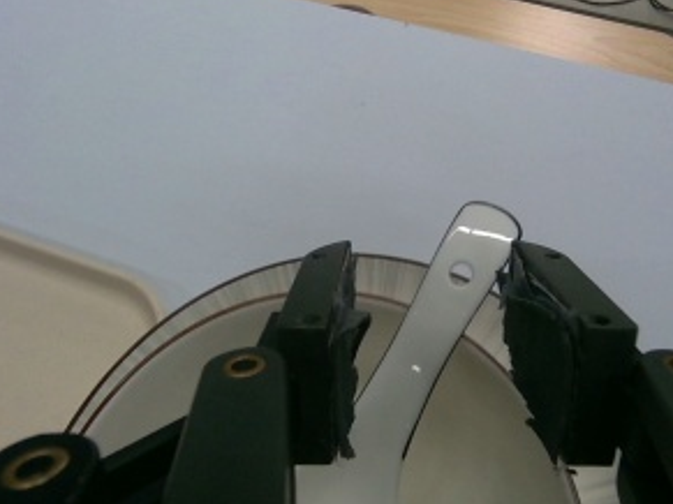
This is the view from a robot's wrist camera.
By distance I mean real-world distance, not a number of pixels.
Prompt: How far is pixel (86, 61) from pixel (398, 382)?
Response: Around 12.0 inches.

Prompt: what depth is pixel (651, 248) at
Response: The camera is 9.0 inches from pixel (651, 248).

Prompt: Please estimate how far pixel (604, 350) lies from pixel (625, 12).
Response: Close to 69.4 inches.

